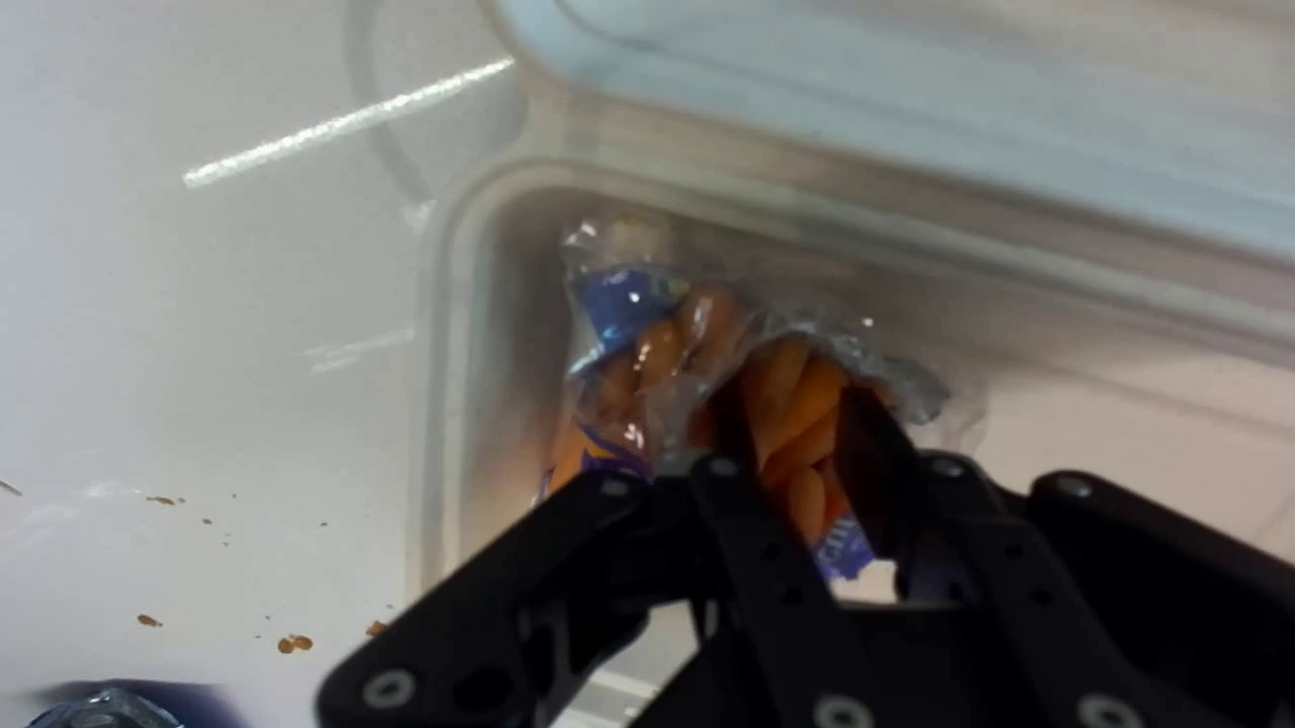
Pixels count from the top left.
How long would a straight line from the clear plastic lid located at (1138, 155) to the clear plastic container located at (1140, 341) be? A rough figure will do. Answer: Roughly 4 cm.
